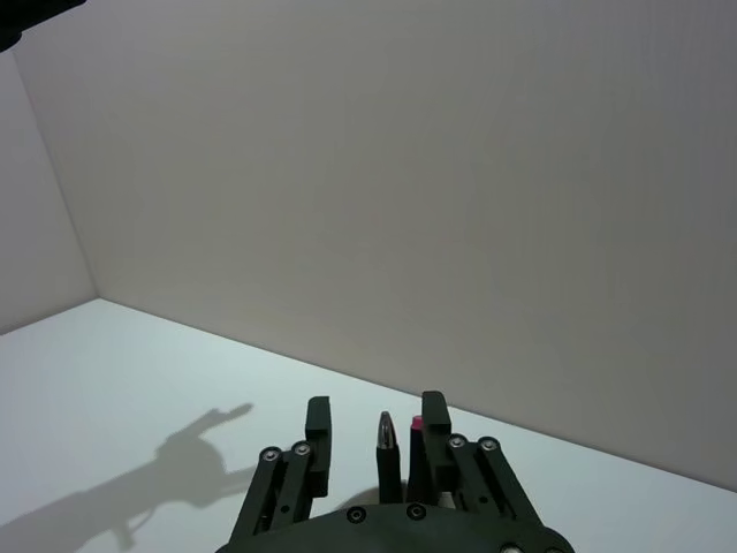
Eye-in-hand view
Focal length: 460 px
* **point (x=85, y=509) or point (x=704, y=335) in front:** point (x=704, y=335)
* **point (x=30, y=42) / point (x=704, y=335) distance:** 86 cm
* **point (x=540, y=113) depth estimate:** 31 cm
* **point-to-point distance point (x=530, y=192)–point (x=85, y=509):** 46 cm
